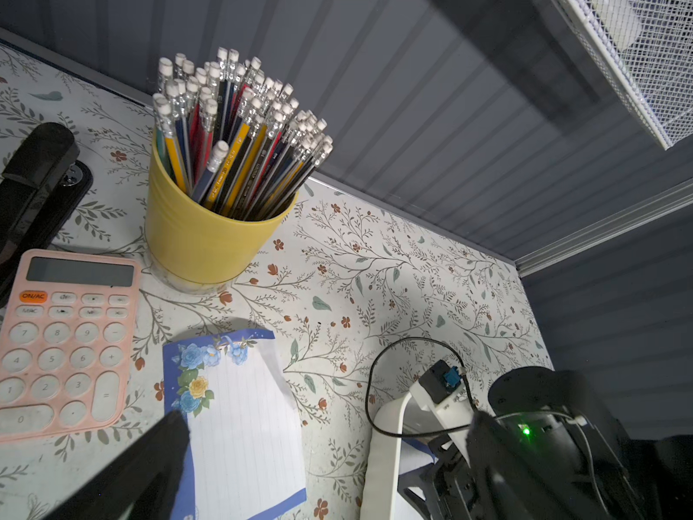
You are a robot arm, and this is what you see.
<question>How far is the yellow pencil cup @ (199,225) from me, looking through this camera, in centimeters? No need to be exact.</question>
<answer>20 centimeters</answer>
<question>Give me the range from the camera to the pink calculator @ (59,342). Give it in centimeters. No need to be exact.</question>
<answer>22 centimeters</answer>
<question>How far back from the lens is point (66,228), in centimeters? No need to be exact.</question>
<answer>26 centimeters</answer>
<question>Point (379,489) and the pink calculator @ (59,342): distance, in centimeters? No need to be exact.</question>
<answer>32 centimeters</answer>
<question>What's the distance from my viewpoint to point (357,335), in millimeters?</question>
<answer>422 millimeters</answer>
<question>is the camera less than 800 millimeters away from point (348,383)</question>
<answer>Yes</answer>
